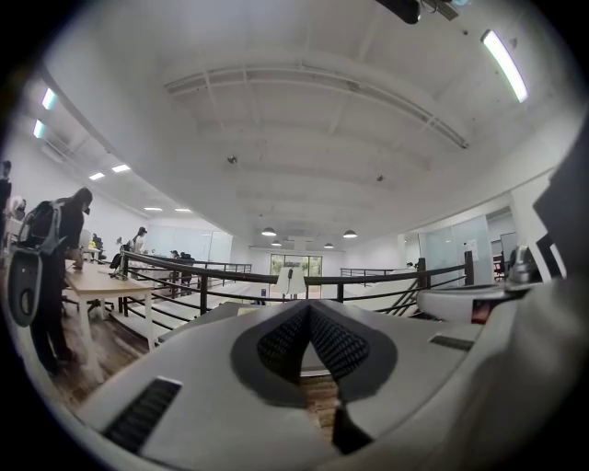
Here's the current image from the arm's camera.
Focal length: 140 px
I'd like the distance from the camera to the surface at (261, 188).
4.05m
I'd like the distance from the camera to the surface at (393, 298).
2.60m
I'd like the distance from the camera to the surface at (380, 286).
2.69m
